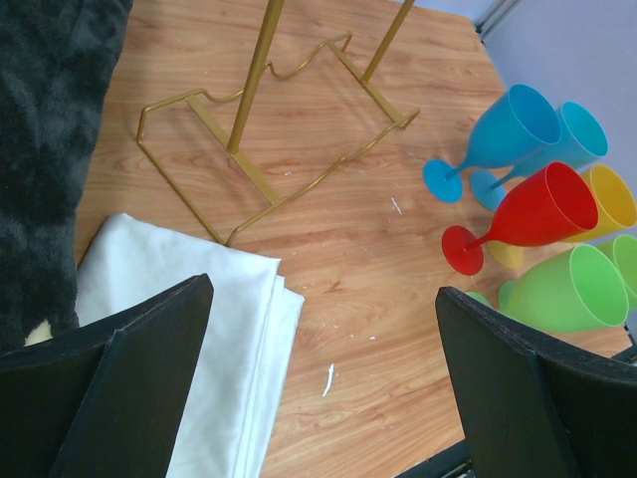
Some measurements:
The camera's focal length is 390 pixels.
To look directly at the green cup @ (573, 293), should a person sharing the camera's viewpoint turn left or right? -> right
Should a centred tool travel away from or towards the left side of the frame to grab the green cup? -> away from
